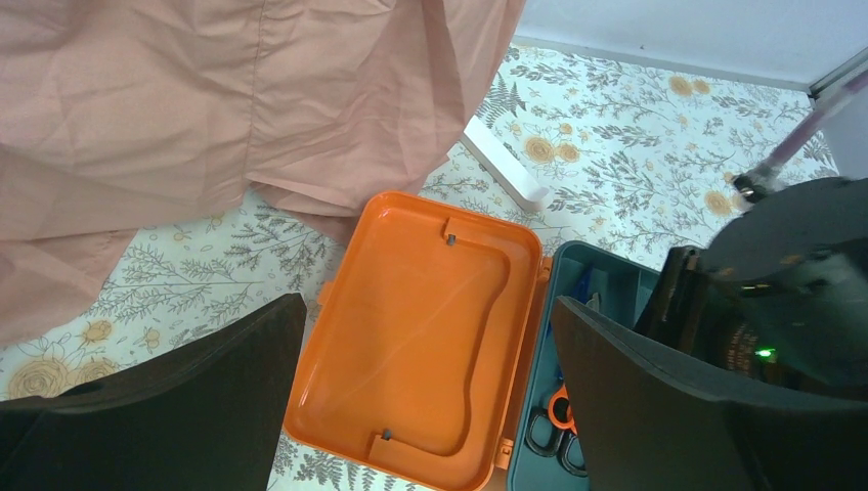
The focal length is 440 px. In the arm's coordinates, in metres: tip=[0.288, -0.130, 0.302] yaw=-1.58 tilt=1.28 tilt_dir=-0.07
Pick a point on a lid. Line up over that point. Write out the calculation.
Lid: pixel (405, 372)
Going straight down, the gripper lands at: (374, 379)
Error right in the image ≈ 0.024 m
Error up in the image ≈ 0.005 m
Image right, in the arm's axes = (cos(yaw), sin(yaw)) = (cos(-1.58), sin(-1.58)) = (-0.009, -1.000)
Image up, in the arm's axes = (-sin(yaw), cos(yaw)) = (1.000, -0.009)
Move = error right × image right + error up × image up = 0.024 × (-0.009, -1.000) + 0.005 × (1.000, -0.009) = (0.005, -0.024) m
New position = tip + move = (0.288, -0.130) + (0.005, -0.024) = (0.293, -0.154) m
Distance to move = √(0.005² + (-0.024)²) = 0.025 m
Lined up before the move (within 0.02 m)? 0.025 ≥ 0.02, so no
